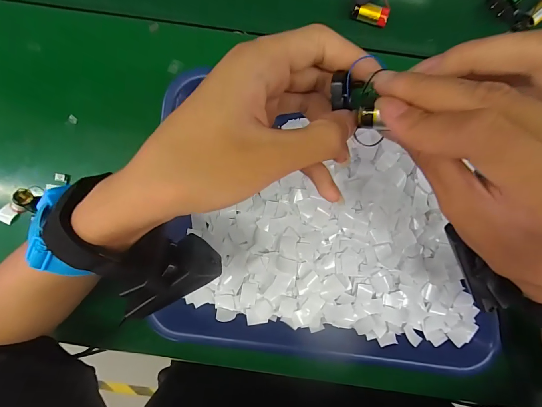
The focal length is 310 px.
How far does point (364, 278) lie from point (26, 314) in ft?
0.918

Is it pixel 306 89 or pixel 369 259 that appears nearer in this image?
pixel 306 89

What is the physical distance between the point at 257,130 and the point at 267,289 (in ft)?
0.653

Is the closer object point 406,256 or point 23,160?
point 406,256

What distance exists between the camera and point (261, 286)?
30.2 centimetres

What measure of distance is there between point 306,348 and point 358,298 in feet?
0.228

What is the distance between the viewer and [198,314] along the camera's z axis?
0.989 feet

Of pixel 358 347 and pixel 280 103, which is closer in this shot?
pixel 280 103

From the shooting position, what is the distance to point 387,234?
0.291 meters

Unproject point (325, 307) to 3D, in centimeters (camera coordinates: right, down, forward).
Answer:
(5.4, 10.3, 29.8)

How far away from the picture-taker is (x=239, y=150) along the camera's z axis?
14.0cm

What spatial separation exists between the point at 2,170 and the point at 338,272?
36.2 cm

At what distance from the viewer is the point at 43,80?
327 mm

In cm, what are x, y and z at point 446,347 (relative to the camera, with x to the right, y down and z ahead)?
(17.1, 14.1, 28.7)

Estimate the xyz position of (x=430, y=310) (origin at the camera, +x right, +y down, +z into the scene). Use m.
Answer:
(0.159, 0.107, 0.294)

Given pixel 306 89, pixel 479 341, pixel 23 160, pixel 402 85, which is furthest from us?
pixel 23 160

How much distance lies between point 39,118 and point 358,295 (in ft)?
1.211

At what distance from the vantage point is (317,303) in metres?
0.295

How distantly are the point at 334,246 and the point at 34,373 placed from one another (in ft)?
0.845

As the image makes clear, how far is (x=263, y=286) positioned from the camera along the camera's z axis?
0.301 meters

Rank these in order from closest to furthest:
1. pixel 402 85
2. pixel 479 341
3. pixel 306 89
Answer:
pixel 402 85 → pixel 306 89 → pixel 479 341

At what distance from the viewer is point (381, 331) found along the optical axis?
0.289m

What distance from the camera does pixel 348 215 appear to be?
0.964 ft
